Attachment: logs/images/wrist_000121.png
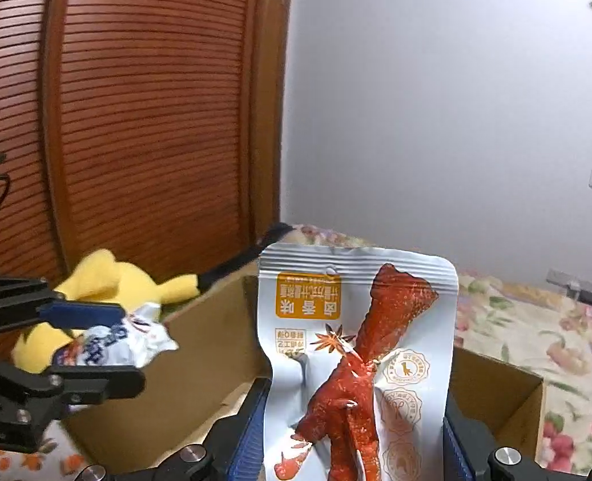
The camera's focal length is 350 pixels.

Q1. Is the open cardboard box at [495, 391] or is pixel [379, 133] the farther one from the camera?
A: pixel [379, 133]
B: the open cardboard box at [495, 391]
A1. A

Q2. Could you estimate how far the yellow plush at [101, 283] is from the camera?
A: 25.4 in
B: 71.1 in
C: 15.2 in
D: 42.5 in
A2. A

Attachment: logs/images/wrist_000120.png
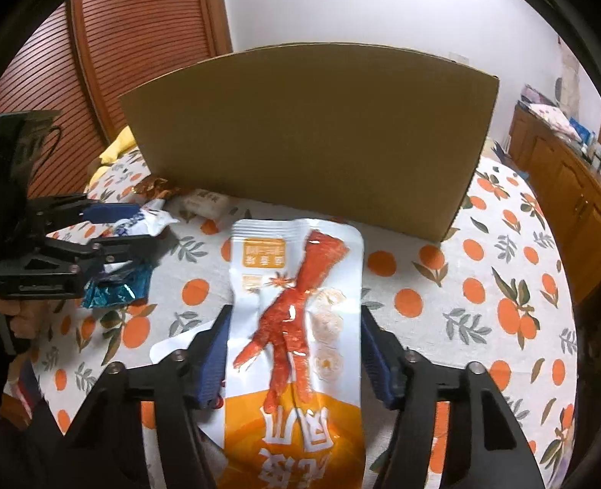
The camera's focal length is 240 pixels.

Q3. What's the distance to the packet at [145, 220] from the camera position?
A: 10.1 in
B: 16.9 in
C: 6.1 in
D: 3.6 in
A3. C

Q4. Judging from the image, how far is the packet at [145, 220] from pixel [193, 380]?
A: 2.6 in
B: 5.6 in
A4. B

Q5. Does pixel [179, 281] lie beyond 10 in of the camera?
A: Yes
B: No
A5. B

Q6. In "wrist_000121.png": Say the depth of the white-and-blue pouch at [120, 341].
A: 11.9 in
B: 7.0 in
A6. B

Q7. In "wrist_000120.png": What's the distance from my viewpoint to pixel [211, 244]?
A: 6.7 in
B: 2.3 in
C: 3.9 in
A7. A

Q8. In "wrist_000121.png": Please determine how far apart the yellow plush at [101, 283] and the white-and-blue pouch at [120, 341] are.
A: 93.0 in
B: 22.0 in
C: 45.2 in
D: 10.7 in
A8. B

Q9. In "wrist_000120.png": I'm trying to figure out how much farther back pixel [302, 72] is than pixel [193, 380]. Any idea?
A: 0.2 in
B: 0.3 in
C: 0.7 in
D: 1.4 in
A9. D

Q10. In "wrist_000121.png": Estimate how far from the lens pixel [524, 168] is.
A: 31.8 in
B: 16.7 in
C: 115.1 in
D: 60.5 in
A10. D

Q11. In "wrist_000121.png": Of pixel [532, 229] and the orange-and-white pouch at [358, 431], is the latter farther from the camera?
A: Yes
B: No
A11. B

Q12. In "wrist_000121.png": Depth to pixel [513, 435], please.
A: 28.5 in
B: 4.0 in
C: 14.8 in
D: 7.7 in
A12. D

